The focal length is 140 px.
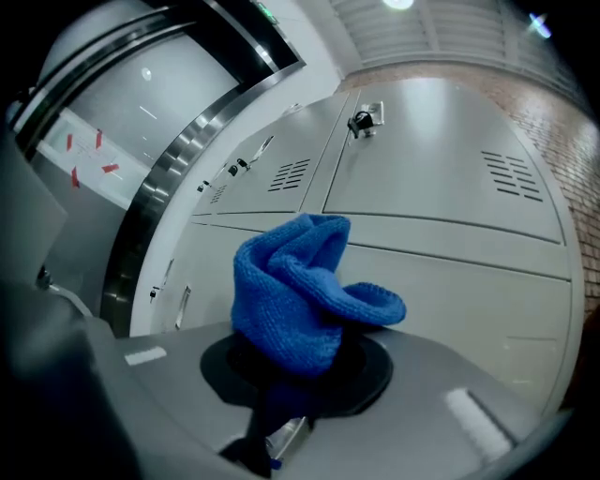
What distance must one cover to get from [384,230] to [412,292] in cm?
5.3

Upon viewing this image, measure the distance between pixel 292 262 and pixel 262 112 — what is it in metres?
1.101

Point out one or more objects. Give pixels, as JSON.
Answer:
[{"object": "cloth", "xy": [301, 301]}, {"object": "smooth door panel", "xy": [451, 280]}]

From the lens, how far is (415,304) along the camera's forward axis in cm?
7.5

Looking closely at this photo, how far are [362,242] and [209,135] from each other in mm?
858

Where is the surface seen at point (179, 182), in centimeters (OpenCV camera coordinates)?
(-54.2, -25.8, 49.2)

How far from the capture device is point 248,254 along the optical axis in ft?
0.229

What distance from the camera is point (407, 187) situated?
0.110 metres

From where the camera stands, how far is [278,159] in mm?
266

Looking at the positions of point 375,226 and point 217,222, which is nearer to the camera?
point 375,226

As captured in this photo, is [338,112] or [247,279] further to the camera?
[338,112]

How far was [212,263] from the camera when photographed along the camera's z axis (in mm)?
231

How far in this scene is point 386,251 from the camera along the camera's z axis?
100 mm

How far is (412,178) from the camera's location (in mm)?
110

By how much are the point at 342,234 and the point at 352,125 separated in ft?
0.456

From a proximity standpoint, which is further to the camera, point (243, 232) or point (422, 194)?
point (243, 232)

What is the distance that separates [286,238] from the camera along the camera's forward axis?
0.082m

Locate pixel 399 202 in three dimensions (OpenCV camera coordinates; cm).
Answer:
(8.8, -3.3, 10.9)
